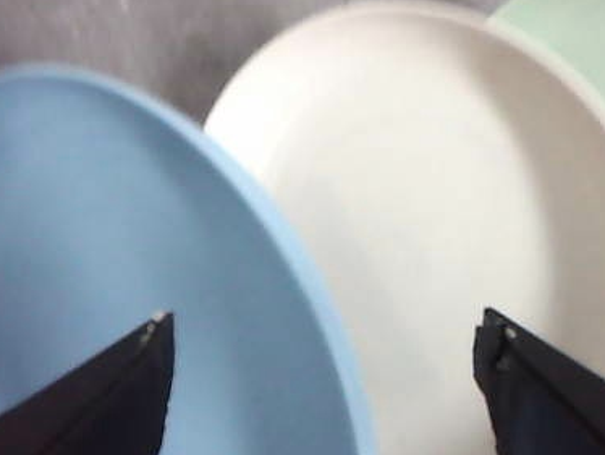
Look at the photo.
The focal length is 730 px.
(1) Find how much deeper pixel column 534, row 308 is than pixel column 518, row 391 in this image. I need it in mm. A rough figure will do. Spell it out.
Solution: One hundred fifty-two millimetres
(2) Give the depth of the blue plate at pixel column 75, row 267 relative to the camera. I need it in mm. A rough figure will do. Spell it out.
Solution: Two hundred thirty-three millimetres
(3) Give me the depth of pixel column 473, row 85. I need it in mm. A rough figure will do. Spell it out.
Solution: Two hundred sixty-three millimetres
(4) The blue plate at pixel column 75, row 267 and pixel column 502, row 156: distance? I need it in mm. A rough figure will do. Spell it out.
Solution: One hundred fifty-two millimetres
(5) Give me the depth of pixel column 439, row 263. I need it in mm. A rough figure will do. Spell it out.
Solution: Two hundred eighty-six millimetres
